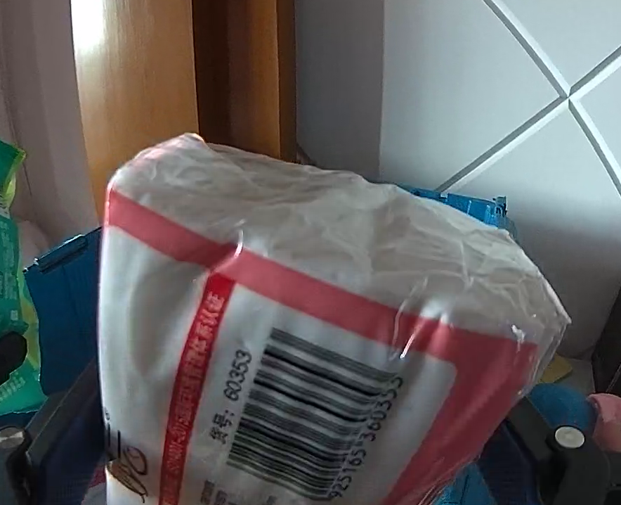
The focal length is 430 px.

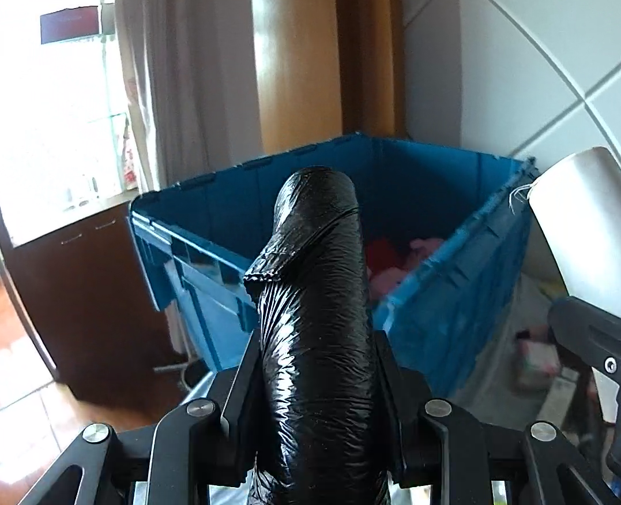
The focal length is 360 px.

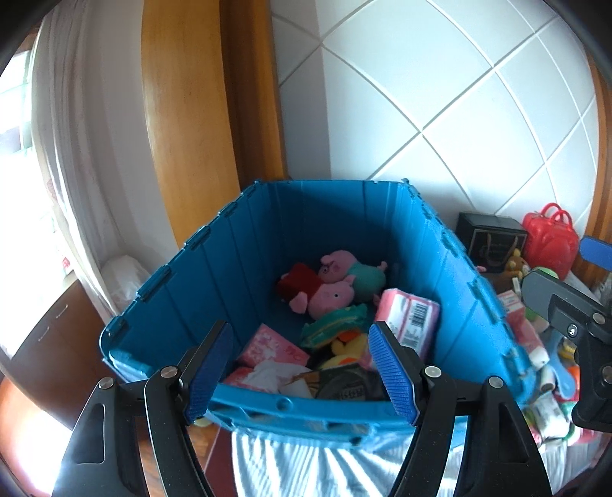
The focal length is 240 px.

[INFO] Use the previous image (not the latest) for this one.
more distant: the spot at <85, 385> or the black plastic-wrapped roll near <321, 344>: the spot at <85, 385>
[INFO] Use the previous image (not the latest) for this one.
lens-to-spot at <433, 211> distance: 74.5 cm
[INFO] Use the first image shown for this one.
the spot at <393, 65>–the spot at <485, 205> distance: 27.0 cm
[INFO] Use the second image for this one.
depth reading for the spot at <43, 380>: 142.7 cm
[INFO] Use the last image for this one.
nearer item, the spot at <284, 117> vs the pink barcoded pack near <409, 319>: the pink barcoded pack near <409, 319>
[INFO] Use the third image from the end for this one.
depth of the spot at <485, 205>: 52.5 cm
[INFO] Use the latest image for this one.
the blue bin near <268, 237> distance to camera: 61.7 cm
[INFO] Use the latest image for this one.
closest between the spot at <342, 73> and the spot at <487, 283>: the spot at <487, 283>
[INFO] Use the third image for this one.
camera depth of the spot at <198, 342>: 32.0 cm
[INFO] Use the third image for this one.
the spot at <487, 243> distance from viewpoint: 60.0 cm
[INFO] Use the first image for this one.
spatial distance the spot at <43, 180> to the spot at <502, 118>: 128.8 cm
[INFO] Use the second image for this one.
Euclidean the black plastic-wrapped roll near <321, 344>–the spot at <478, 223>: 27.5 cm
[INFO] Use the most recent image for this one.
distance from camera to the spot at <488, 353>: 15.8 cm
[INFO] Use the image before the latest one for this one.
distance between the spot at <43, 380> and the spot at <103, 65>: 162.5 cm
